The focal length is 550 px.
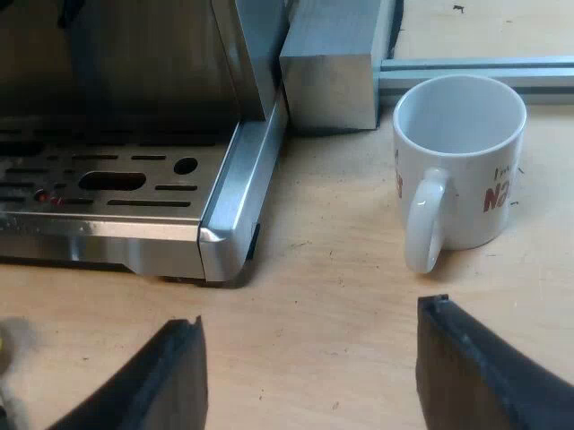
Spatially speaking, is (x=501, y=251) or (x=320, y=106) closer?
(x=501, y=251)

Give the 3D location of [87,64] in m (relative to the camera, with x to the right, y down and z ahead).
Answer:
(-0.166, -0.128, 0.441)

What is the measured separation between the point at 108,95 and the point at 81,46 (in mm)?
46

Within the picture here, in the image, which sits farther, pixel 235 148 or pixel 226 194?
pixel 235 148

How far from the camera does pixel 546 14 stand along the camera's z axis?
56.1 cm

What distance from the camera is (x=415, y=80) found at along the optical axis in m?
0.480

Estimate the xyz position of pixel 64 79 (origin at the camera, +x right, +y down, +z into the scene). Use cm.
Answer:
(-19.1, -12.0, 45.7)

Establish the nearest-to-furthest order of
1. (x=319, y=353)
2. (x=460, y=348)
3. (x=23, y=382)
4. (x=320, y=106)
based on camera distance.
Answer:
(x=460, y=348)
(x=319, y=353)
(x=23, y=382)
(x=320, y=106)

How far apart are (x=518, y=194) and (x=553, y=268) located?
2.74 inches

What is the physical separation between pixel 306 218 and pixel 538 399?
0.364 meters

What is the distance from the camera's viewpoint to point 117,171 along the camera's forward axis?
1.407ft

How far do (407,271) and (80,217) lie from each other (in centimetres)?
24.1

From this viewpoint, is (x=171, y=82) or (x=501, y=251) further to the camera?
(x=171, y=82)

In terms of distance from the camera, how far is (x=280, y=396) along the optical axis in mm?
348

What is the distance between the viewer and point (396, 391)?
0.336 metres

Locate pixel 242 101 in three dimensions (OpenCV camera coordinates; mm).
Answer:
(-42, -99, 440)

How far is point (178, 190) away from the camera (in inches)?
15.91

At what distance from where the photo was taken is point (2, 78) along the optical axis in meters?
0.469

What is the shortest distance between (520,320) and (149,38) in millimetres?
328

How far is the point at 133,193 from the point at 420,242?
213 millimetres

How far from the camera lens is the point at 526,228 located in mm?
398

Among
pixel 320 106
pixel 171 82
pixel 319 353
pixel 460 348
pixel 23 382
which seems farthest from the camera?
pixel 320 106

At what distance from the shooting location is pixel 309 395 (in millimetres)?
345
